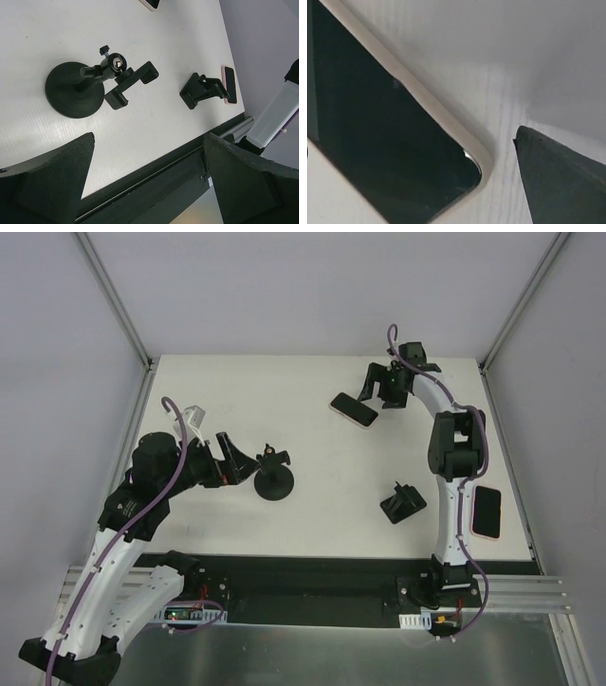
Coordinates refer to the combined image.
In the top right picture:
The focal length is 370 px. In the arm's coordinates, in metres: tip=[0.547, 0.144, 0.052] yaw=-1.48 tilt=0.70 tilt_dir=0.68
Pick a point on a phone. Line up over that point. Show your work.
Phone: pixel (361, 99)
Spot straight below the gripper: (435, 114)
Error right in the image: about -0.041 m
Error up in the image: about 0.002 m
Image right, in the arm's axes = (cos(yaw), sin(yaw)) = (cos(-1.48), sin(-1.48)) = (0.091, -0.996)
Image up, in the arm's axes = (-sin(yaw), cos(yaw)) = (0.996, 0.091)
Move = error right * image right + error up * image up = -0.041 * (0.091, -0.996) + 0.002 * (0.996, 0.091) = (-0.002, 0.041) m
New position = tip + move = (0.547, 0.144) + (-0.002, 0.041) = (0.545, 0.185) m
Length of the move = sqrt((-0.002)^2 + 0.041^2) = 0.041 m
Already lined up (within 0.02 m)? 0.041 >= 0.02, so no
